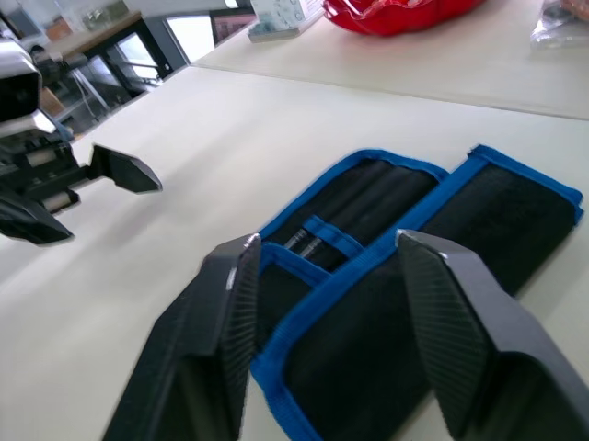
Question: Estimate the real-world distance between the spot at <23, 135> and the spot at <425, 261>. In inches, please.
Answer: Approximately 12 inches.

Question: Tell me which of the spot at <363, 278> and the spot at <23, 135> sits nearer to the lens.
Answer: I'd say the spot at <363, 278>.

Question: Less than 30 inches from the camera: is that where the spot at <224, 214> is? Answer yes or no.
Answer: yes

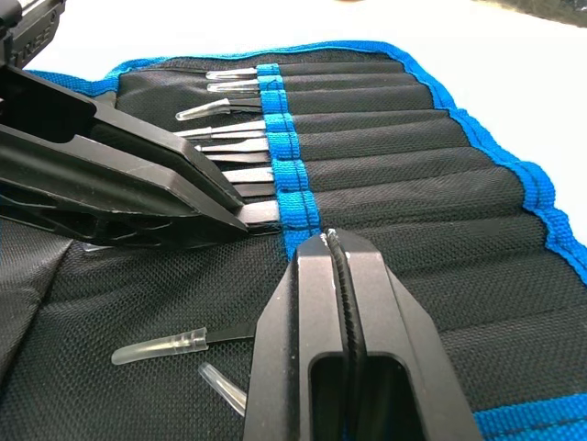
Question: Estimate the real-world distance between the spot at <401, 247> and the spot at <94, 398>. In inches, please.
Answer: Approximately 4 inches.

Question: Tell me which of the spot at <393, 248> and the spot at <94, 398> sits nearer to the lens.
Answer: I'd say the spot at <94, 398>.

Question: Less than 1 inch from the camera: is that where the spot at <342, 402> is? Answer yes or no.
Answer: no

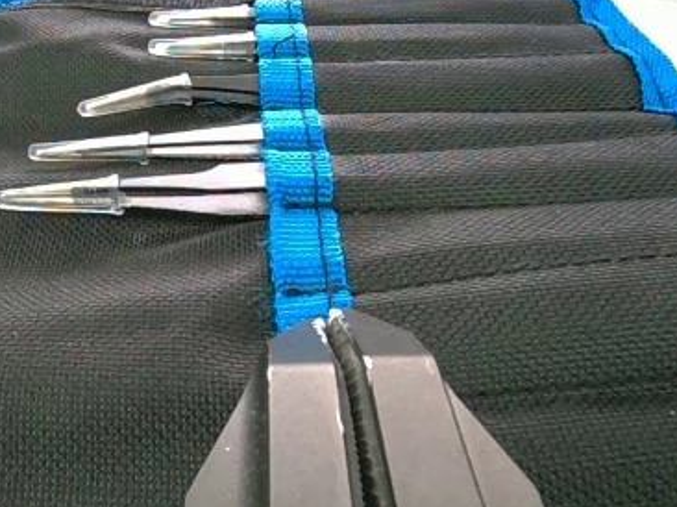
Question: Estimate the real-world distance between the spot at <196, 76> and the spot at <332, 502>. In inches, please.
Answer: Approximately 5 inches.

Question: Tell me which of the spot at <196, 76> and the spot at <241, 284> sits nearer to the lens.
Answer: I'd say the spot at <241, 284>.

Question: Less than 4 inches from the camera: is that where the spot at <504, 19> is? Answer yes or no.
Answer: no

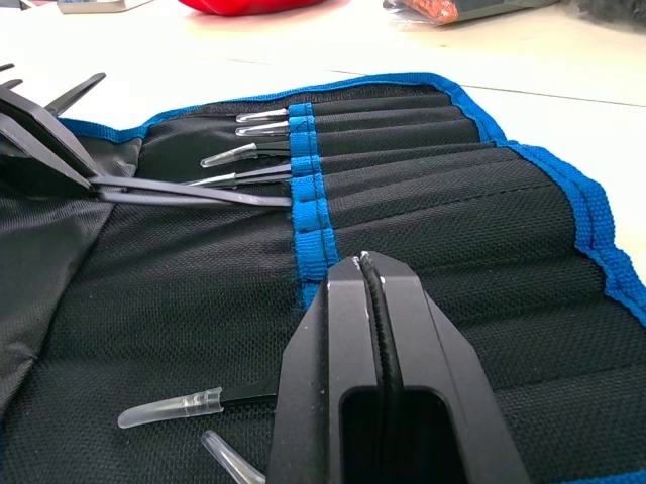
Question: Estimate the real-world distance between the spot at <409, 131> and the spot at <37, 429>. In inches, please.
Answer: Approximately 7 inches.

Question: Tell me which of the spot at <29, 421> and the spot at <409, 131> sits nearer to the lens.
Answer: I'd say the spot at <29, 421>.

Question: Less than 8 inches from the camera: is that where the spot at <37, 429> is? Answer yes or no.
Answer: yes

